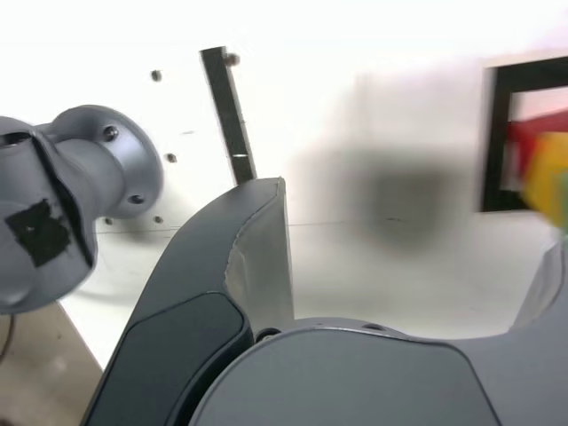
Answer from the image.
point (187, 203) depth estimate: 317mm.
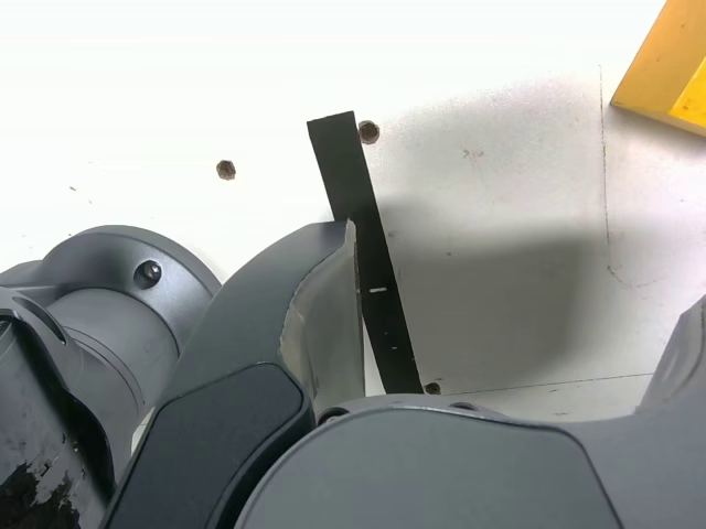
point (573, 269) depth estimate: 189mm.
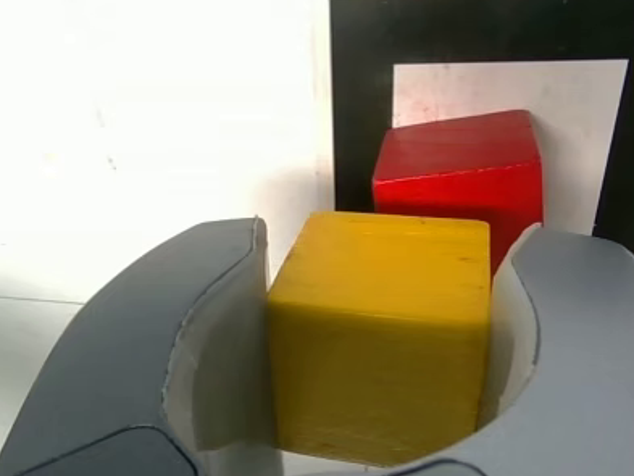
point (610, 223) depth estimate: 198mm.
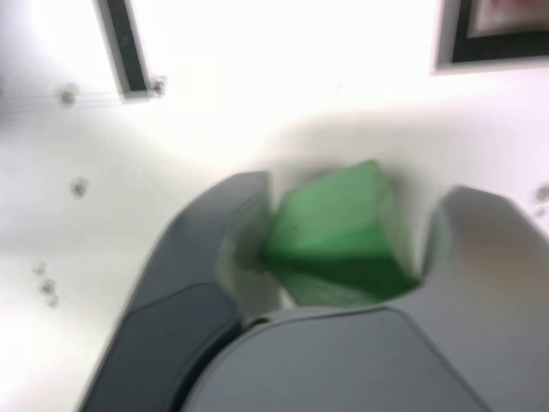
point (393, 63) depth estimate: 183mm.
